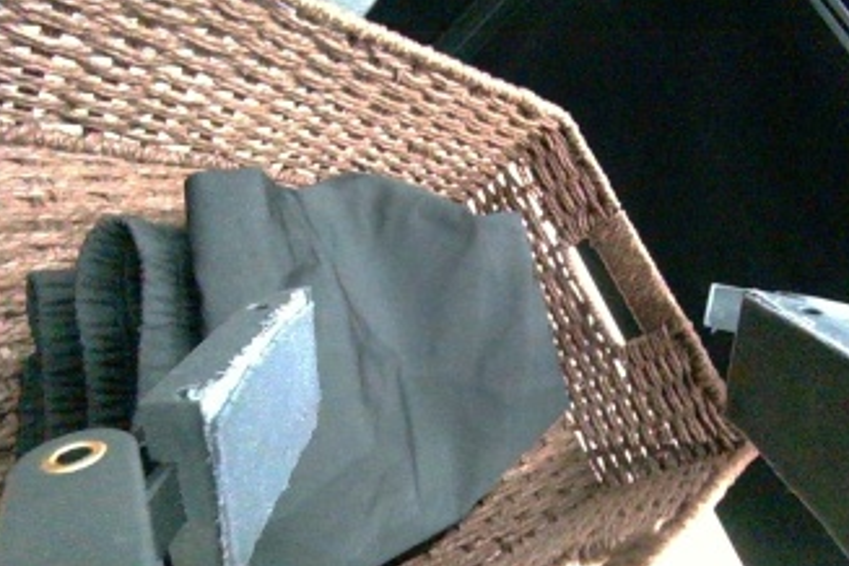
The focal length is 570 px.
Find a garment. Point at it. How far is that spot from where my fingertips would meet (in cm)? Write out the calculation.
Where the fingertips would meet: pixel (523, 320), depth ≈ 11.4 cm
Garment: pixel (440, 364), depth ≈ 31.0 cm
Forward = object depth − fingertip depth = 31.0 − 11.4 = 19.6 cm
Right of the fingertips ≈ -2.9 cm
Down from the fingertips ≈ 3.7 cm
Straight-line distance = √(forward² + right² + down²) = √(19.6² + (-2.9)² + 3.7²) = 20.2 cm
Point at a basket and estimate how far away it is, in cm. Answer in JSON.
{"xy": [112, 81], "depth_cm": 23.1}
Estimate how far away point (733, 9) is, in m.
1.24
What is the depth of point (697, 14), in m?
1.29
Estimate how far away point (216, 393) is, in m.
0.06
